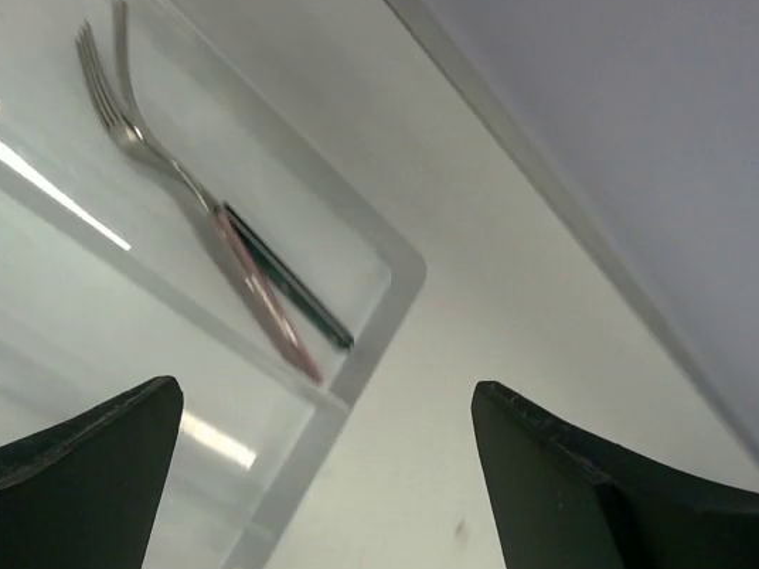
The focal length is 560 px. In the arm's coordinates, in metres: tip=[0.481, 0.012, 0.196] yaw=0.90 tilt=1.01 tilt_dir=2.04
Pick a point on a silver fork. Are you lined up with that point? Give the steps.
Silver fork: at (125, 126)
Spot straight below the gripper: (162, 356)
Offset right in the picture ~ -0.021 m
Offset up in the picture ~ 0.112 m
Picture right, in the arm's axes = (cos(yaw), sin(yaw)) = (cos(0.90), sin(0.90)) = (0.622, 0.783)
Picture up, in the arm's axes = (-sin(yaw), cos(yaw)) = (-0.783, 0.622)
Move = offset right * picture right + offset up * picture up = -0.021 * (0.622, 0.783) + 0.112 * (-0.783, 0.622) = (-0.101, 0.053) m
New position = tip + move = (0.481, 0.012) + (-0.101, 0.053) = (0.380, 0.065) m
Length of the move = sqrt((-0.101)**2 + 0.053**2) = 0.114 m
Lined up (within 0.02 m)? 0.114 >= 0.02, so no
